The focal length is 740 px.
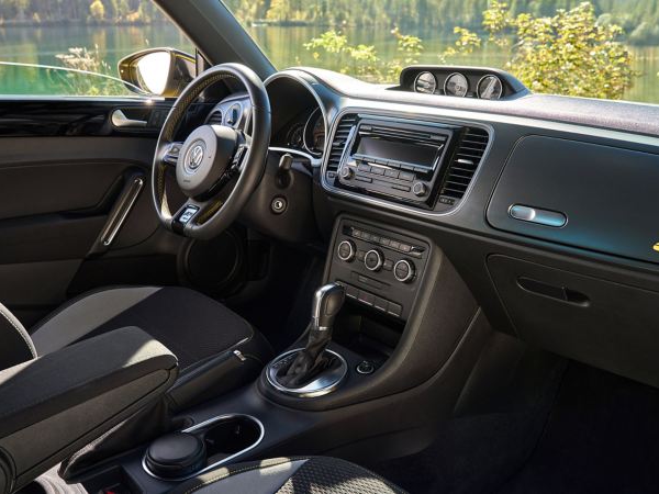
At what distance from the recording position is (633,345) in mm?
1632

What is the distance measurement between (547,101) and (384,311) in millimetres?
663

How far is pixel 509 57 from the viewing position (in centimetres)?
350

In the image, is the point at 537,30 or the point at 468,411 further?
the point at 537,30

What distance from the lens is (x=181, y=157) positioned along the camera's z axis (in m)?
1.96

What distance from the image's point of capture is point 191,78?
8.42 ft

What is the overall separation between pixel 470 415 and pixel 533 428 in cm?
19

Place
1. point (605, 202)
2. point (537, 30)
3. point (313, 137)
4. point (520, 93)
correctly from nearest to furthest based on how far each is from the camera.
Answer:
point (605, 202)
point (520, 93)
point (313, 137)
point (537, 30)

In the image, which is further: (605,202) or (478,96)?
(478,96)

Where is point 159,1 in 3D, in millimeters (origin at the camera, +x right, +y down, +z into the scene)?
(-527, -763, 2298)

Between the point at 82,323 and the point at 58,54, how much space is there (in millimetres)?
1055

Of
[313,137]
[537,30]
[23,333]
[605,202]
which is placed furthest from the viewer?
[537,30]

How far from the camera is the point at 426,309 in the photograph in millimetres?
1879

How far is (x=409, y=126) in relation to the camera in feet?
6.01

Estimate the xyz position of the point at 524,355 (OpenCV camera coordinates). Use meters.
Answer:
(0.55, 0.30, 2.10)

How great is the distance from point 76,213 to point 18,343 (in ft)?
4.24

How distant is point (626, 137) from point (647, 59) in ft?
6.02

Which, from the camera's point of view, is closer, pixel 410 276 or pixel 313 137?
pixel 410 276

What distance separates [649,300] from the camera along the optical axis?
4.83ft

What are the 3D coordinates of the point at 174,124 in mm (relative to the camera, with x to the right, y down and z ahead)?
(-445, -351, 2118)

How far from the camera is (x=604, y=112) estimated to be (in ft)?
5.33

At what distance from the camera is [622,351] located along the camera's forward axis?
1675mm

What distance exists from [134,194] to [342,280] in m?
0.84
